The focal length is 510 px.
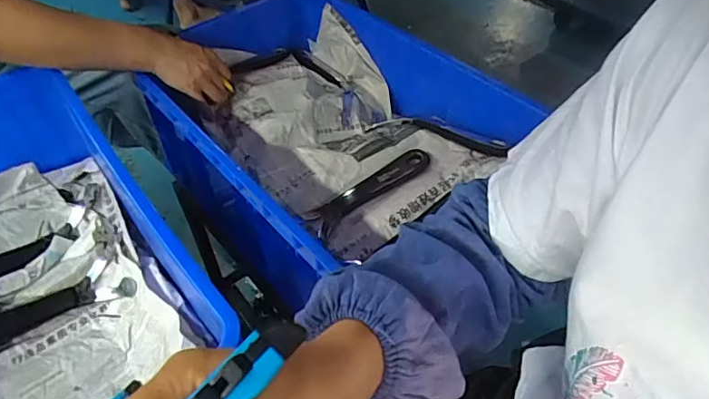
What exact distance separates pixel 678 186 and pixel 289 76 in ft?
2.083

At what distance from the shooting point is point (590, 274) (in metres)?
0.273

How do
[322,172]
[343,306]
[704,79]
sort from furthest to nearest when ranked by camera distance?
[322,172] > [343,306] > [704,79]

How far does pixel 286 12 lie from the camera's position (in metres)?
0.831

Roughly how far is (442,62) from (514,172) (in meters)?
0.383

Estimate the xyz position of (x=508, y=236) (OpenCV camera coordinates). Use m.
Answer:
(0.104, 0.025, 0.352)

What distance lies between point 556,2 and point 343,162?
154.7cm

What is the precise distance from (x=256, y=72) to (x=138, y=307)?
0.416 metres

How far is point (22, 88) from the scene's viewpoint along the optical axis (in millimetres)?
642

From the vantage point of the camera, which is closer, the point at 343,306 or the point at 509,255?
the point at 343,306

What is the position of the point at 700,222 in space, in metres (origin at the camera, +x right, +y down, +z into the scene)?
(0.147, 0.010, 0.224)

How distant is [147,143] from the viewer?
3.223ft

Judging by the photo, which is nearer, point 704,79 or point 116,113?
point 704,79

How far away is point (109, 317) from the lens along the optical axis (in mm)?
575

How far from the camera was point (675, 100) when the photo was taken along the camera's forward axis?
228 millimetres

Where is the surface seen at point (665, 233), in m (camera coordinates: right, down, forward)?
(0.141, 0.015, 0.237)

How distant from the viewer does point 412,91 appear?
76.2 cm

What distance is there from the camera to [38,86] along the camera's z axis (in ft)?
2.119

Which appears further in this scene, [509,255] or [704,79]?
[509,255]

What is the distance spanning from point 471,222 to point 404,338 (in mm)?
123

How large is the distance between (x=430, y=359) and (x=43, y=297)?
524mm

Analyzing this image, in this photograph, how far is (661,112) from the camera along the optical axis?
0.234 m

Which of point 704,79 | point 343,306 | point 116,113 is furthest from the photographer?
point 116,113
